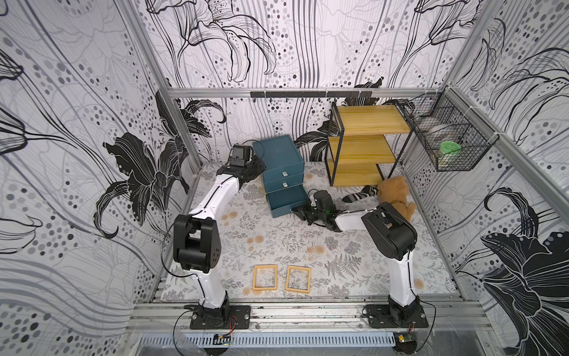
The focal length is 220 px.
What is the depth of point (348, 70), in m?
0.888
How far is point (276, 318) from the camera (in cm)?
76.4
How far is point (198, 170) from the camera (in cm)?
126.1
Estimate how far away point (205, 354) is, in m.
0.688
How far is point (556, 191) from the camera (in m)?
0.535
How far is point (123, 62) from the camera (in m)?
0.714
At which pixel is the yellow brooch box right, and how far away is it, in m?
(298, 278), 0.840 m
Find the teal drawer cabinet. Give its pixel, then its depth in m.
(282, 165), 0.924 m
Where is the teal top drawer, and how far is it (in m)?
(285, 171), 0.938 m
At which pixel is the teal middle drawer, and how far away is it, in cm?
(273, 185), 97.5 cm
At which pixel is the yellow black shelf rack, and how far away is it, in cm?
(365, 144), 108.2 cm
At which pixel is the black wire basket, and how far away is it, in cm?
(450, 132), 80.2 cm
